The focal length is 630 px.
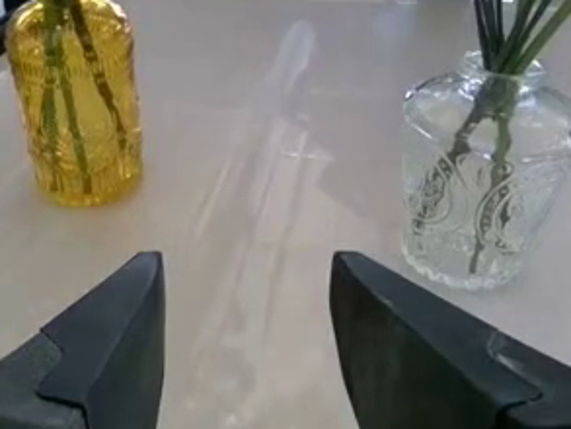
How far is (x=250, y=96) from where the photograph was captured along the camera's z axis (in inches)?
17.84

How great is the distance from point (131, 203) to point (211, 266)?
6.8cm

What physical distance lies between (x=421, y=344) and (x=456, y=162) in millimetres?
196

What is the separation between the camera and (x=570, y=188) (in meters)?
0.376

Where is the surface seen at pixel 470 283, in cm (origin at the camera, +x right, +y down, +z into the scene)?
(8.2, 3.1, 30.5)

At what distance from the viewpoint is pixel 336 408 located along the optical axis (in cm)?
25.0

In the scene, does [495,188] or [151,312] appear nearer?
[151,312]

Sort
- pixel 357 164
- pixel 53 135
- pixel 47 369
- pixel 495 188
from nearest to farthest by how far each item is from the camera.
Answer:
pixel 47 369 < pixel 495 188 < pixel 53 135 < pixel 357 164

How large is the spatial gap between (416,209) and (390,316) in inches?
8.39

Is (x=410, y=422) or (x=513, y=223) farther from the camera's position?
(x=513, y=223)

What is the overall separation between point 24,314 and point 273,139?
197 millimetres

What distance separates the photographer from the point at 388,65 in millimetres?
501

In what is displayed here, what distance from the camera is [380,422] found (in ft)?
0.294

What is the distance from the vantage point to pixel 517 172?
0.859 feet

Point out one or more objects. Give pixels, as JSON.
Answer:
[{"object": "clear cut-glass vase", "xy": [494, 188]}, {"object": "yellow glass vase", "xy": [71, 110]}]

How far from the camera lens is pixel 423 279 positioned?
12.20 inches

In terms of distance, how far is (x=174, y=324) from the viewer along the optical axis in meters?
0.278

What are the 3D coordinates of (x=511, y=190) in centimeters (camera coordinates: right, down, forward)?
(8.9, -1.0, 26.8)
